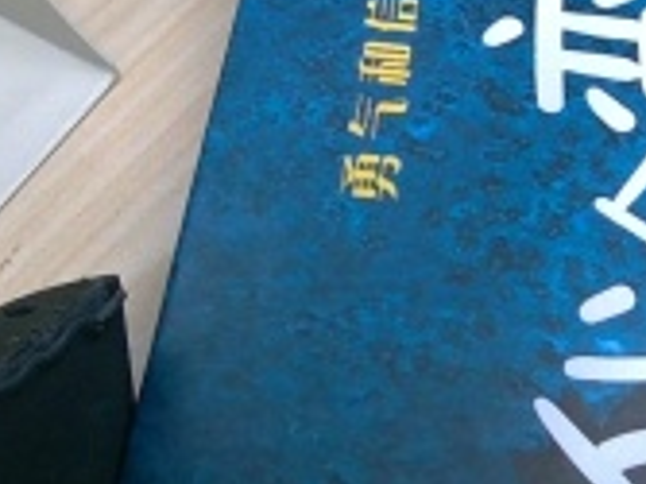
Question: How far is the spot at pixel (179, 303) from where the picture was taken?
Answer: ~97 mm

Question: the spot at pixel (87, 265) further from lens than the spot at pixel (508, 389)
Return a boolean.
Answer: true

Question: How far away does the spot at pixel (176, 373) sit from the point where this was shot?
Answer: ~93 mm

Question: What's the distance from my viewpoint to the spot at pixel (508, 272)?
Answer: ~94 mm

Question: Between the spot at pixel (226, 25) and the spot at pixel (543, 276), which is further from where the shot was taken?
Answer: the spot at pixel (226, 25)

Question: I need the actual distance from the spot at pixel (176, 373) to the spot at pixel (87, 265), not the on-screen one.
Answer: ~65 mm

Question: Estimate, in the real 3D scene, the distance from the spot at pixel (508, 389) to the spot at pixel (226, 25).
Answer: ~113 mm

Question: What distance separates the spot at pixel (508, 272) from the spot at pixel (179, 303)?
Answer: ~37 mm

